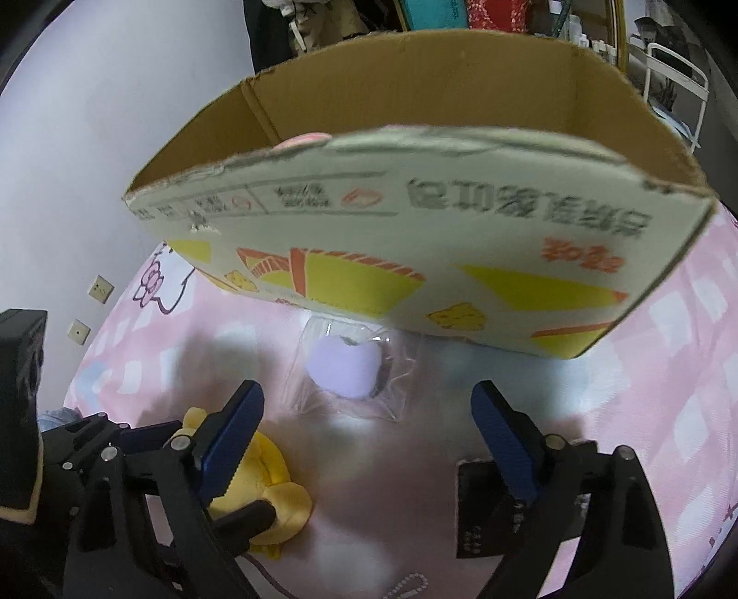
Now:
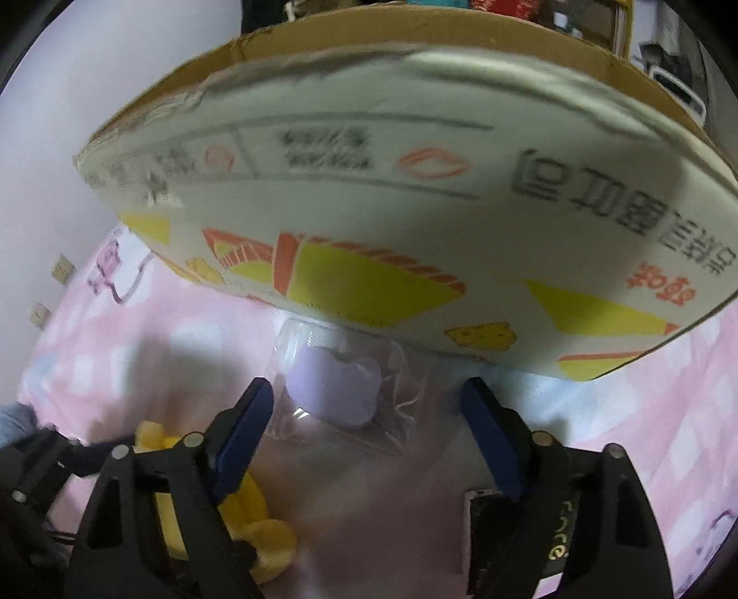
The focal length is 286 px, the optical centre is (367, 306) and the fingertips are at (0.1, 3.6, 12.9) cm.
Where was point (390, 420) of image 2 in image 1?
[388, 393]
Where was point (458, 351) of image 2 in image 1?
[445, 334]
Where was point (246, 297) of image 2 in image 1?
[276, 301]
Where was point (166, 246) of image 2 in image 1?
[207, 263]
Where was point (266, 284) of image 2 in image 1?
[289, 289]
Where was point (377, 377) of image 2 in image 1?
[378, 358]
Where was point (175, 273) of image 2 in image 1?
[216, 285]
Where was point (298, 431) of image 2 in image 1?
[315, 405]
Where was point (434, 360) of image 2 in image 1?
[427, 342]
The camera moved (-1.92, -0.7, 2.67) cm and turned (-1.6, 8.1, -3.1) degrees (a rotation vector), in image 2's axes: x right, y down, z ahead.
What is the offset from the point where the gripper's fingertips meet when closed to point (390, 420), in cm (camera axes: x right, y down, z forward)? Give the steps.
In image 1: (388, 393)
Lens distortion: small
Without the rotation = (388, 393) rotated by (1.6, -8.1, 3.1) degrees = (343, 384)
Disparity in x = 343 − 390 = -47 px
Pixels from centre = 343 − 367 = -24 px
Depth = (focal length × move right − pixels from centre × move ahead) ÷ disparity = (286 × (-1.92) − (-24) × 2.67) ÷ (-47) = (-549.12 − (-64.08)) ÷ (-47) = -485.04 ÷ (-47) = 10.3 cm
Right of the camera ≈ 0.9 cm
Down from the camera ≈ 4.4 cm
From the fingertips = (right, down, depth) − fingertips = (0.9, 4.4, 10.3) − (0.1, 3.6, 12.9) = (0.8, 0.8, -2.6) cm
Between the fingers? maybe
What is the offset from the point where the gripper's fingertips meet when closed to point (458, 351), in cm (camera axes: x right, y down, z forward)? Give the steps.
In image 1: (445, 334)
Lens distortion: small
Without the rotation = (445, 334) rotated by (1.6, -8.1, 3.1) degrees = (401, 328)
Disparity in x = 401 − 458 = -57 px
Pixels from centre = 401 − 367 = 34 px
Depth = (focal length × move right − pixels from centre × move ahead) ÷ disparity = (286 × (-1.92) − 34 × 2.67) ÷ (-57) = (-549.12 − 90.78) ÷ (-57) = -639.9 ÷ (-57) = 11.2 cm
Right of the camera ≈ 3.7 cm
Down from the camera ≈ 1.9 cm
From the fingertips = (right, down, depth) − fingertips = (3.7, 1.9, 11.2) − (0.1, 3.6, 12.9) = (3.6, -1.7, -1.7) cm
Between the fingers? no
